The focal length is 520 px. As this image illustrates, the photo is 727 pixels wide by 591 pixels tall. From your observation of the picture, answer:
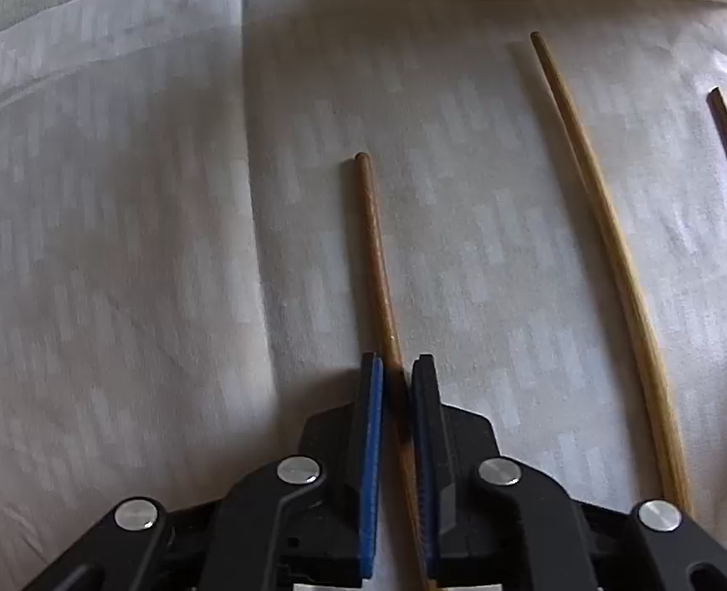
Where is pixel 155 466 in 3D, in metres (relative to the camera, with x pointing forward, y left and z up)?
(0.128, 0.057, -0.048)

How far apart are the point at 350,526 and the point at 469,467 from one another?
0.02m

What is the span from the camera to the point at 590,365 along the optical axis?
0.13 metres

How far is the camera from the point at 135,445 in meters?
0.13

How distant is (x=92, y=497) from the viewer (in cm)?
12.8

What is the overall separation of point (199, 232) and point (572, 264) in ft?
0.34

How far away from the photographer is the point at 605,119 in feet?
0.45

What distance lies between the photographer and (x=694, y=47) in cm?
13.9

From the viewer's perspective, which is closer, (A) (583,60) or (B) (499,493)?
(B) (499,493)

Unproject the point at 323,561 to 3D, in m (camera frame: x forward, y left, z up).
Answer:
(0.070, 0.006, -0.040)

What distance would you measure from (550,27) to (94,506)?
203mm

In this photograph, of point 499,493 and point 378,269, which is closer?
point 499,493

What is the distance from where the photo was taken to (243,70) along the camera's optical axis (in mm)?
139

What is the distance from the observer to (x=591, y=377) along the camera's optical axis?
129 millimetres

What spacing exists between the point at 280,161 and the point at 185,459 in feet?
0.28

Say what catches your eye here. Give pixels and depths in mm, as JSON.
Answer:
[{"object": "tablecloth", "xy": [147, 167], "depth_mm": 137}]

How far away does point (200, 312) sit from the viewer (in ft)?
0.43
